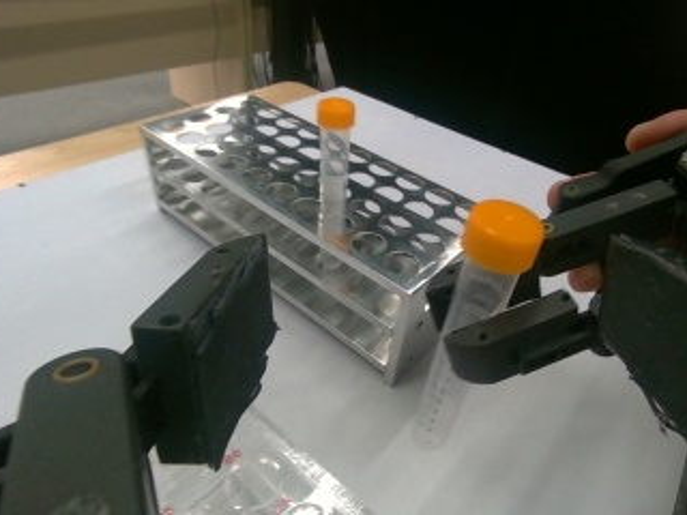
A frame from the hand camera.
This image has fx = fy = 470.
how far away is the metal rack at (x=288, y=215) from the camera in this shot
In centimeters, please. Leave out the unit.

26.9

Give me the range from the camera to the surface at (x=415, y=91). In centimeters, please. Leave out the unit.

130.8

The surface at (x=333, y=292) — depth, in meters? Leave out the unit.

0.266

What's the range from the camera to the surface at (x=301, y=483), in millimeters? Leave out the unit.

223

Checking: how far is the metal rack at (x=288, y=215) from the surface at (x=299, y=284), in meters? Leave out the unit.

0.052

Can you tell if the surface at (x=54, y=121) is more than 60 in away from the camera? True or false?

True.

